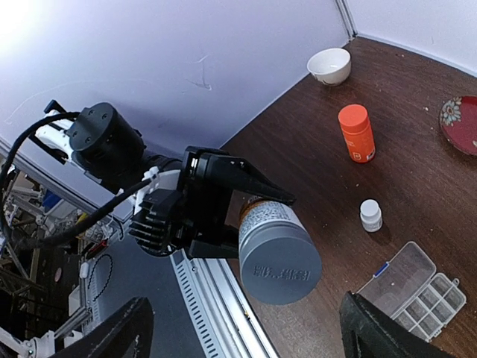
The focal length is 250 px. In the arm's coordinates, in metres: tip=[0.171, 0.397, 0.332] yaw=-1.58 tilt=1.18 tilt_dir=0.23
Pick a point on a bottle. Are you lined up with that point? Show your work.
Bottle: pixel (353, 117)
Going straight down, the gripper lands at: (352, 332)
Error right in the picture ≈ 0.096 m
Error up in the picture ≈ 0.304 m
Picture right, in the arm's axes = (cos(yaw), sin(yaw)) = (cos(-1.58), sin(-1.58)) = (-0.009, -1.000)
Picture up, in the arm's axes = (-sin(yaw), cos(yaw)) = (1.000, -0.009)
Move = error right * picture right + error up * picture up = 0.096 * (-0.009, -1.000) + 0.304 * (1.000, -0.009) = (0.303, -0.099) m
Target = tip + move = (0.171, 0.397) + (0.303, -0.099) = (0.474, 0.298) m
Length of the move = sqrt(0.303^2 + (-0.099)^2) = 0.319 m
Lined up (within 0.02 m)? 0.319 >= 0.02, so no
